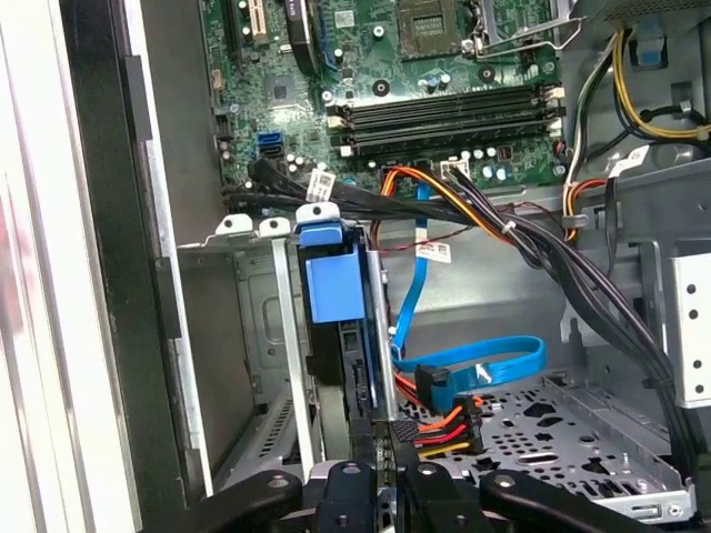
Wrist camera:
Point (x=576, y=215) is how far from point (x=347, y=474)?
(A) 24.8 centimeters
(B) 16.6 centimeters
(A) 24.8 centimeters

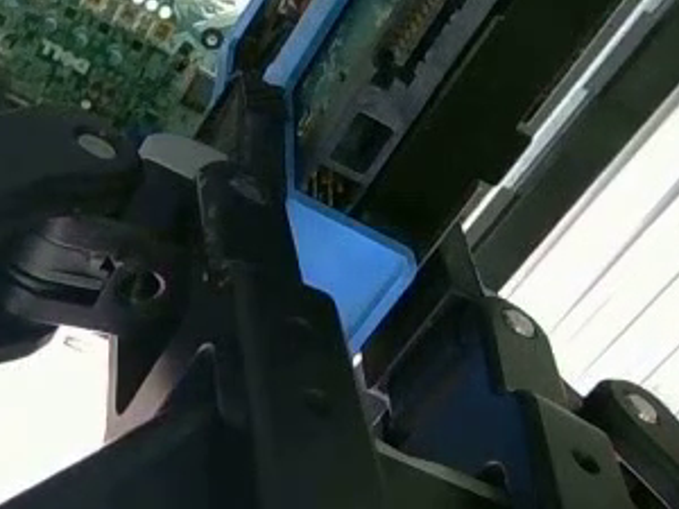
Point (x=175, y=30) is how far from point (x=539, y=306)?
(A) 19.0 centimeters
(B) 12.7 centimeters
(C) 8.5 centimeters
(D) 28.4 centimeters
(D) 28.4 centimeters

